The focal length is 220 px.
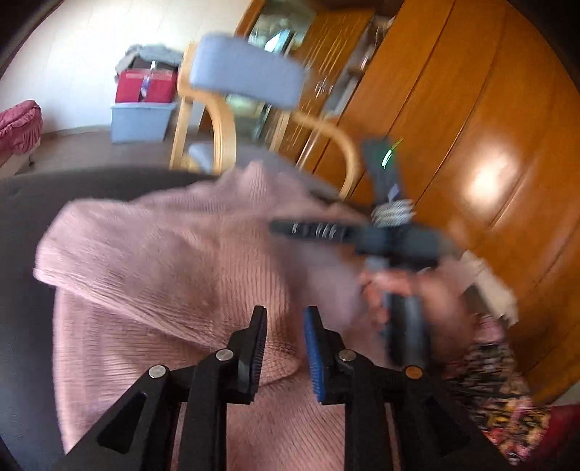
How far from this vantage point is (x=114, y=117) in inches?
44.97

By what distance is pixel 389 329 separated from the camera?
17.9cm

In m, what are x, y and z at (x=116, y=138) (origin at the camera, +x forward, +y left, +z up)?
(1.294, 1.411, 0.946)

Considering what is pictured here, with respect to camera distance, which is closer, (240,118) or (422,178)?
(422,178)

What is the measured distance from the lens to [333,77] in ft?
4.83

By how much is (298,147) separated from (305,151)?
223 mm

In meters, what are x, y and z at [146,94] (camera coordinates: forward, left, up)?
(1.150, 1.063, 1.211)

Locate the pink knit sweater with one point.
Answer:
[163, 254]

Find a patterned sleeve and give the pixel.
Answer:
(497, 380)

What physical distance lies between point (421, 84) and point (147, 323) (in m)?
1.41

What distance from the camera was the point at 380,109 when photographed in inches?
40.34

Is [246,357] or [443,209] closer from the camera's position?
[246,357]

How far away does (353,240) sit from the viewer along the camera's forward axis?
171mm

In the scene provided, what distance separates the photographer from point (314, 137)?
153.8 centimetres

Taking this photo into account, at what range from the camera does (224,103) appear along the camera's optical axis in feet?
1.18

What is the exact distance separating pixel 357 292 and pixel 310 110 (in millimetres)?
2003

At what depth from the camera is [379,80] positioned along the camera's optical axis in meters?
0.96

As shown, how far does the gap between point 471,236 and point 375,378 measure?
1.11 meters

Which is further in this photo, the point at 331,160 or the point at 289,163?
the point at 331,160
